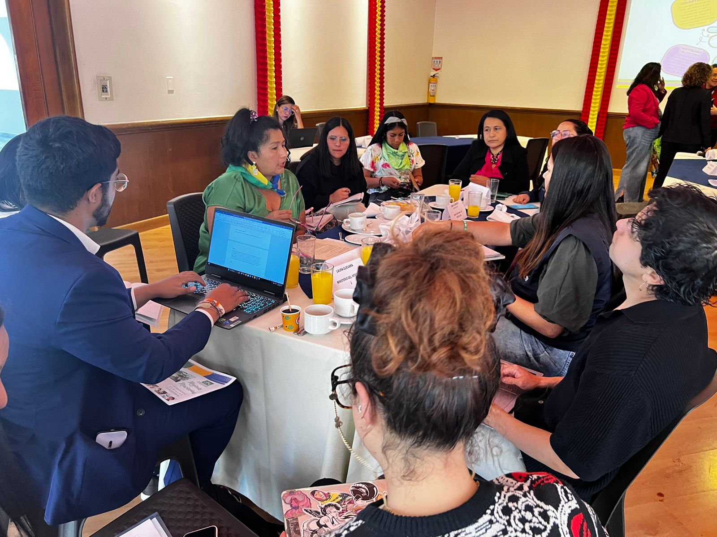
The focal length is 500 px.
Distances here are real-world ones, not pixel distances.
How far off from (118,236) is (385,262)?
275cm

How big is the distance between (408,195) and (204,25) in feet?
9.82

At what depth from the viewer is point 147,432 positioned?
4.45 feet

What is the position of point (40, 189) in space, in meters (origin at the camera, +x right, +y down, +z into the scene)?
(-0.78, -0.20, 1.23)

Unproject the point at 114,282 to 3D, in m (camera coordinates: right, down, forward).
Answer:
(-0.58, 0.03, 1.18)

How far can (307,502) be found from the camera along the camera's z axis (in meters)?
1.12

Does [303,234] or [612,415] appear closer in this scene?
[612,415]

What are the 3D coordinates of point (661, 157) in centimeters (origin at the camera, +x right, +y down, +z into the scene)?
(357, -131, 589)

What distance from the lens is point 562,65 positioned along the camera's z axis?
785cm

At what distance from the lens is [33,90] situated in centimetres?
380

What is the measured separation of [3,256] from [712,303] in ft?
5.40

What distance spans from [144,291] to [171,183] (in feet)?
12.0

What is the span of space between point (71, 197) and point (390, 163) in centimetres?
282

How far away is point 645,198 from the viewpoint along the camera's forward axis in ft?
20.2

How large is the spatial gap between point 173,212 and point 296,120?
3.64 metres

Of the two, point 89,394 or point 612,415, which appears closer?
point 612,415

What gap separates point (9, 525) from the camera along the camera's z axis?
2.80ft

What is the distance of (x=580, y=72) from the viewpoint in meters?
7.71

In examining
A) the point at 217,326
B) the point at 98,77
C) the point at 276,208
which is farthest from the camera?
the point at 98,77

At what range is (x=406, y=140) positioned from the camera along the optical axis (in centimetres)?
397

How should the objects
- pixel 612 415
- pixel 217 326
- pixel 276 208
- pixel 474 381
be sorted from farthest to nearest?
1. pixel 276 208
2. pixel 217 326
3. pixel 612 415
4. pixel 474 381

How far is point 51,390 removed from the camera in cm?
117

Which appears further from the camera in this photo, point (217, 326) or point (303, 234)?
point (303, 234)
